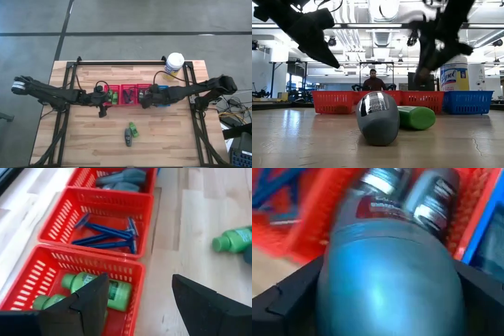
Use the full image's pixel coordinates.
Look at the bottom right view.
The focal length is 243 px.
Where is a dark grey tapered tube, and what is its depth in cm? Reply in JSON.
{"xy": [382, 282], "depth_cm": 6.6}
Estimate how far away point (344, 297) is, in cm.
6.7
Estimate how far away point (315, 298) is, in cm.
8.2
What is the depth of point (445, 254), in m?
0.082
